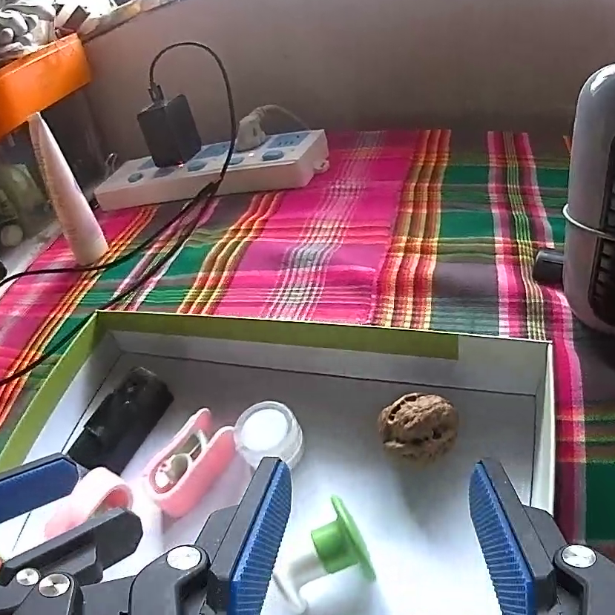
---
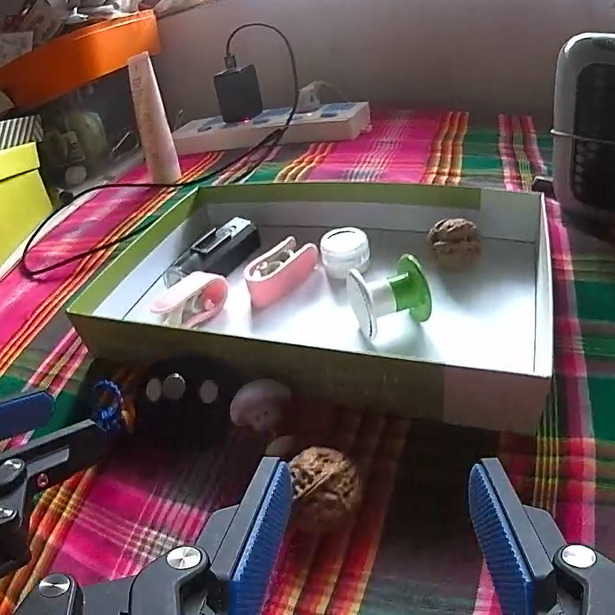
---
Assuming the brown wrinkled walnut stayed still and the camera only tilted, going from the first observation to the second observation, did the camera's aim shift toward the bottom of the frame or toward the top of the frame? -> Toward the bottom of the frame.
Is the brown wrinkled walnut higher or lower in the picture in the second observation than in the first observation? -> Higher.
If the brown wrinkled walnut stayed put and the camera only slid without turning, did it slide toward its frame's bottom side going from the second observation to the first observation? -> No.
